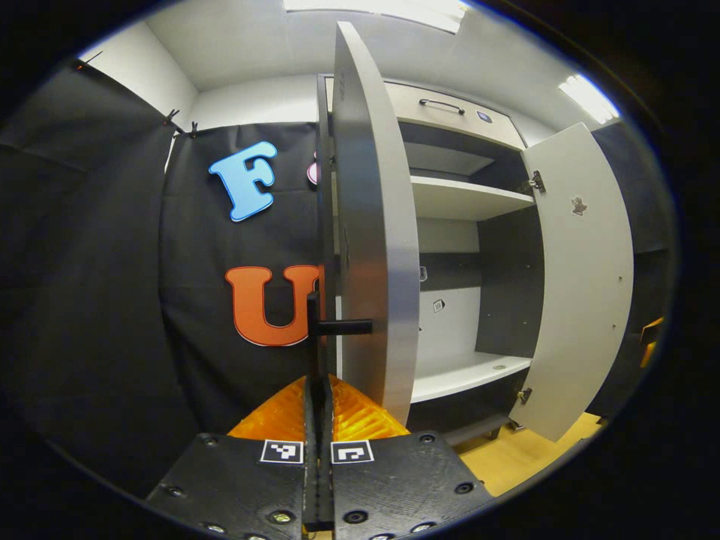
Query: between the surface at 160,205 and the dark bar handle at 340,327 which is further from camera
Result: surface at 160,205
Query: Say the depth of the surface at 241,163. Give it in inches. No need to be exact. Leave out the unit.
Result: 29
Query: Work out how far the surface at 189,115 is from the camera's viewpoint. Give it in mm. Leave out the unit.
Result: 766
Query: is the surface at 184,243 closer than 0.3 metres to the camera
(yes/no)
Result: no
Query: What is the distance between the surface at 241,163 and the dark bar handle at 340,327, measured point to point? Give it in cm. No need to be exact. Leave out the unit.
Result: 88
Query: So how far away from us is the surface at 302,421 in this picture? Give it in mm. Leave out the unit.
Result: 85
